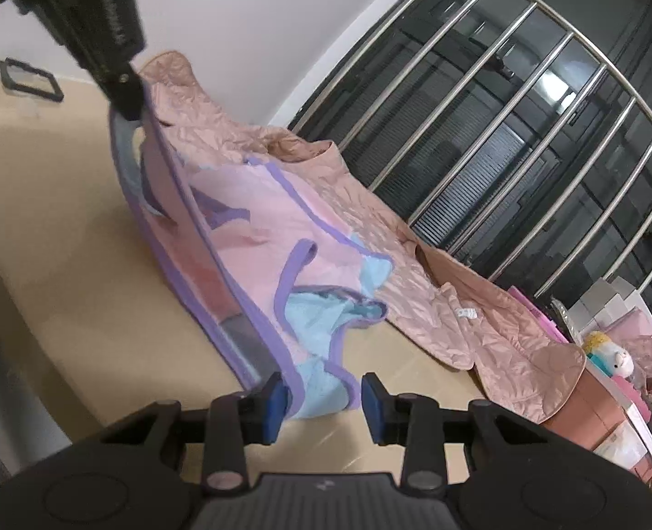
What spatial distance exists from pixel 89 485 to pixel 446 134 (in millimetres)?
994

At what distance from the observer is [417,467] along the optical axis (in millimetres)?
56

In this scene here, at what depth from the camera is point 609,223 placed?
2.368ft

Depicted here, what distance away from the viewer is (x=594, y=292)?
2.233 ft

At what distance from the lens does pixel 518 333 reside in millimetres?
590

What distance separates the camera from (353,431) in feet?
0.597

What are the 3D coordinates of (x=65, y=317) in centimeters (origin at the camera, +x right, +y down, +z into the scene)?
(-11.3, 2.0, 11.5)

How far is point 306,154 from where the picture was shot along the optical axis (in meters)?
0.782

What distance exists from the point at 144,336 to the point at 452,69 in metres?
1.011

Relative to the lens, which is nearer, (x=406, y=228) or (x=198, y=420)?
(x=198, y=420)

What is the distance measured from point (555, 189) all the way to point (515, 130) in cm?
20.3

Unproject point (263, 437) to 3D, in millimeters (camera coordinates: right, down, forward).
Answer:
(-18, 48, 86)

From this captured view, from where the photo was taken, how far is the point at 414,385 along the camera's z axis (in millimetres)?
283

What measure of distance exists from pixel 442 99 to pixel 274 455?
88.3cm

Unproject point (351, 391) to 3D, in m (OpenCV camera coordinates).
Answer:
(0.016, 0.075, 0.194)

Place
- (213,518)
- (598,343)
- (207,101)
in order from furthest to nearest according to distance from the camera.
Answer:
(207,101) > (598,343) > (213,518)

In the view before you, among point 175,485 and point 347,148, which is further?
point 347,148

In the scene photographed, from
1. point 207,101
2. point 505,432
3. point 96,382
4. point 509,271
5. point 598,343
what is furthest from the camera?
point 509,271

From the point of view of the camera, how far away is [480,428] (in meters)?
0.071

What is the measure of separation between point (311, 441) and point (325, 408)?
2.5 centimetres

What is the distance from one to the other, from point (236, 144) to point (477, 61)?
29.93 inches

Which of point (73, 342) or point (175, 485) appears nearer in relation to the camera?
point (175, 485)

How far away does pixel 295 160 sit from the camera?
2.516 feet
